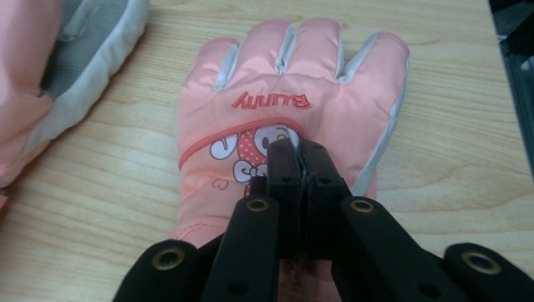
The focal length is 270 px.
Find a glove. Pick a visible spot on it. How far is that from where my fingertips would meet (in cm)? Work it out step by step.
Where the fingertips would meet: pixel (288, 166), depth: about 11.2 cm
Glove: pixel (271, 89), depth: about 12.1 cm
Forward = object depth - fingertip depth = 12.1 - 11.2 = 0.9 cm
Right of the fingertips: about -0.7 cm
Down from the fingertips: about -3.3 cm
Total distance = sqrt(forward^2 + right^2 + down^2) = sqrt(0.9^2 + (-0.7)^2 + (-3.3)^2) = 3.5 cm
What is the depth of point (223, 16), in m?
0.196
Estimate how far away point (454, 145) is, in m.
0.156
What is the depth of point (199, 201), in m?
0.101
